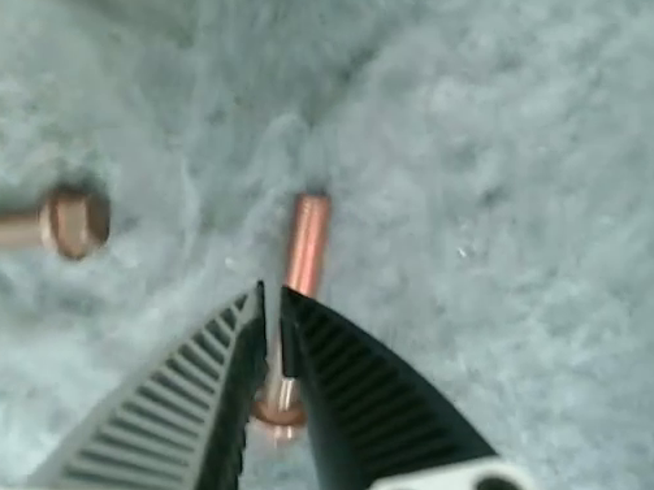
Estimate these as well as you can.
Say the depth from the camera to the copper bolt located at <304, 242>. 14.9 cm.
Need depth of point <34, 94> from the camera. 13.7 cm.
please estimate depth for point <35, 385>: 17.8 cm.
